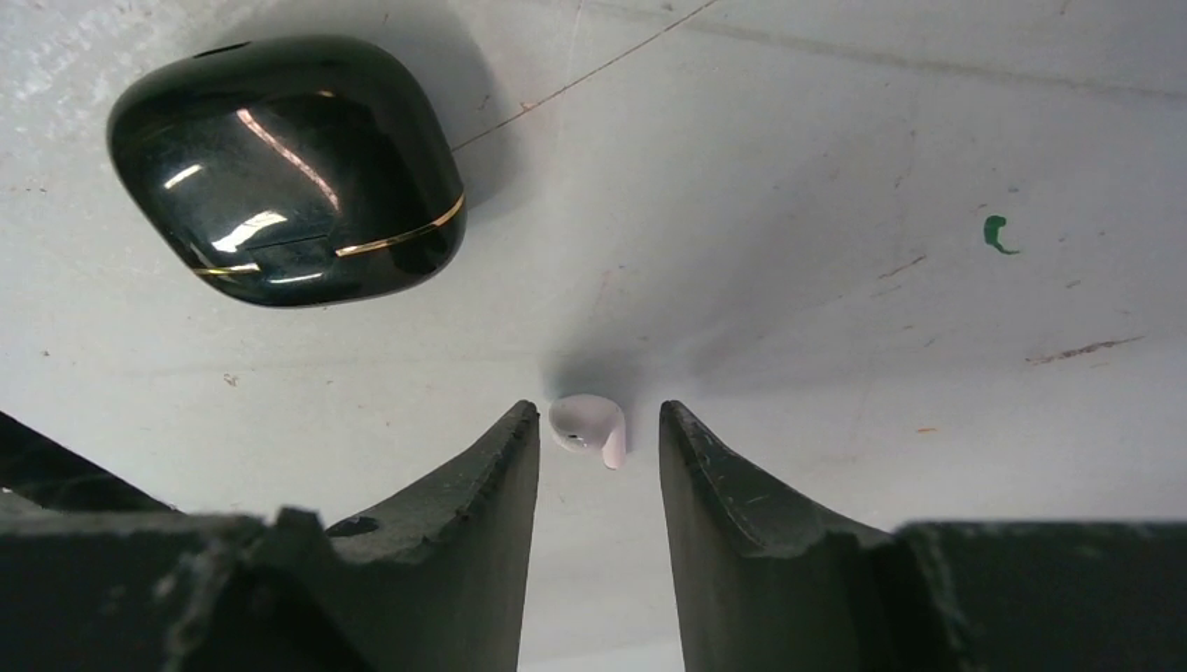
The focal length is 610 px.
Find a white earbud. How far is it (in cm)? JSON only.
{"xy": [587, 419], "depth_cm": 15.4}
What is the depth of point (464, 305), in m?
0.14
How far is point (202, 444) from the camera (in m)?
0.18
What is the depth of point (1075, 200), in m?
0.12
